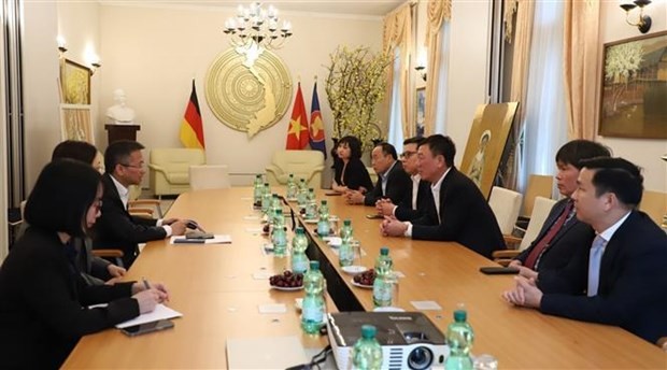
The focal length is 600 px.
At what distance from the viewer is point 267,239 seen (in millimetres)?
3592

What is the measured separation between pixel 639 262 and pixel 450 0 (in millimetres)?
6248

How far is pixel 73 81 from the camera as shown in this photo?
27.8 feet

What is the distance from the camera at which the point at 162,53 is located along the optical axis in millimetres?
10523

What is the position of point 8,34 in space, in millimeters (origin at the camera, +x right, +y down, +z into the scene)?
(-3162, -1458, 5875)

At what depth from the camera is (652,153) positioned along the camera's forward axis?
14.2ft

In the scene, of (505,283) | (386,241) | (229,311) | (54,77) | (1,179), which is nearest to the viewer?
(229,311)

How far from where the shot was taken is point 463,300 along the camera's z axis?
2334 millimetres

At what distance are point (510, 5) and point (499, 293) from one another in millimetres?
4731

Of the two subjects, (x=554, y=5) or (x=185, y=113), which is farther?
(x=185, y=113)

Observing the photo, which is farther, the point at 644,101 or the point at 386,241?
the point at 644,101

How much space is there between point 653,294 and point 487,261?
41.2 inches

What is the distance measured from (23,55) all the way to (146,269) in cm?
433

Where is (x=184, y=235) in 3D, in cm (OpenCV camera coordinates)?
(-90, 30, 367)

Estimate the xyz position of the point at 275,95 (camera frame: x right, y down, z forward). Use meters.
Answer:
(-1.04, -1.62, 10.93)

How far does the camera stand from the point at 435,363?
157 centimetres

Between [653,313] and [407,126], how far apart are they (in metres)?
7.50

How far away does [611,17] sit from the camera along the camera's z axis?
475 centimetres

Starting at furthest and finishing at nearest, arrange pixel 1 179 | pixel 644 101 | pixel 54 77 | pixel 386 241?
pixel 54 77 → pixel 1 179 → pixel 644 101 → pixel 386 241

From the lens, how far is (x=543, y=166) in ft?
19.0

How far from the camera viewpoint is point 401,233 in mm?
3639

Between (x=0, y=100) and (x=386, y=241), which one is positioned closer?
(x=386, y=241)

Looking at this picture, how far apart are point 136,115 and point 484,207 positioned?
8.14m
